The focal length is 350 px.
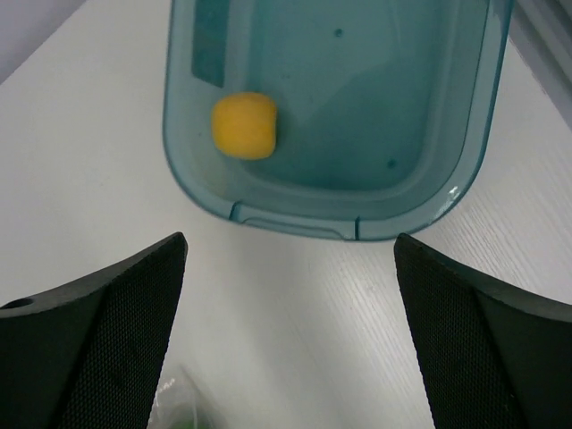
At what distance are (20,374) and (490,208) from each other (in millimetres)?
331

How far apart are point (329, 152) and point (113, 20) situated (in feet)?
1.02

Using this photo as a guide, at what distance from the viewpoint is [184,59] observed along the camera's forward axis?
0.971 ft

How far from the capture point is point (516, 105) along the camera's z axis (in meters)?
0.29

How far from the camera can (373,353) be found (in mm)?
333

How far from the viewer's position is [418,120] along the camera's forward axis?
31.4 centimetres

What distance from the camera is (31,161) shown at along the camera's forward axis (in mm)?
454

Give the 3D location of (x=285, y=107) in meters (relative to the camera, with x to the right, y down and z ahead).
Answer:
(-0.005, -0.110, 0.351)

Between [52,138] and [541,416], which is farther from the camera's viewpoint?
[52,138]

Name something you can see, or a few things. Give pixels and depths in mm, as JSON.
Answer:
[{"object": "bag", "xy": [174, 402], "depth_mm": 399}, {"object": "teal bowl", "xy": [295, 223], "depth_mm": 273}]

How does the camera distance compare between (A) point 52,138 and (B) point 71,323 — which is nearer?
(B) point 71,323

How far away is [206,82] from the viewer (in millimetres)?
323

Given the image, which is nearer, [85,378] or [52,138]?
[85,378]

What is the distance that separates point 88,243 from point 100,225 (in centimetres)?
3.0

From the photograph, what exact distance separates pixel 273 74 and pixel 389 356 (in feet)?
0.98

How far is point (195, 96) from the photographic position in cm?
31.3

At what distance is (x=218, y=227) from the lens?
14.94 inches

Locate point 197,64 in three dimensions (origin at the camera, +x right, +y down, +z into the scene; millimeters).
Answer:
(-82, -136, 310)
